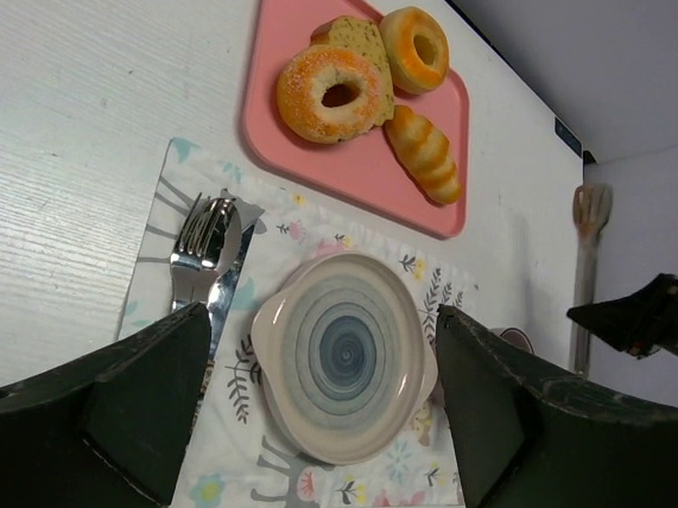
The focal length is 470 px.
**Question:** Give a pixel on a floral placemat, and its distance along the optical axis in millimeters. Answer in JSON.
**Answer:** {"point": [357, 495], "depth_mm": 423}

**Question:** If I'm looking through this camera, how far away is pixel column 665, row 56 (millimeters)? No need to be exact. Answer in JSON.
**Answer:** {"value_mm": 666}

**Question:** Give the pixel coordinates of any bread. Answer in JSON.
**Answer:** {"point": [425, 151]}

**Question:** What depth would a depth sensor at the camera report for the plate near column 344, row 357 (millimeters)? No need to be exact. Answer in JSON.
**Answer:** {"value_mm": 424}

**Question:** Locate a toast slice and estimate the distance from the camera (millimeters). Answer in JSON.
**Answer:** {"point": [353, 36], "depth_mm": 463}

